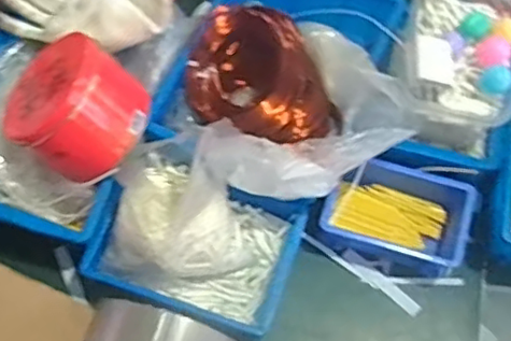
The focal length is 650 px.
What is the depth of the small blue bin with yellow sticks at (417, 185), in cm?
71.0
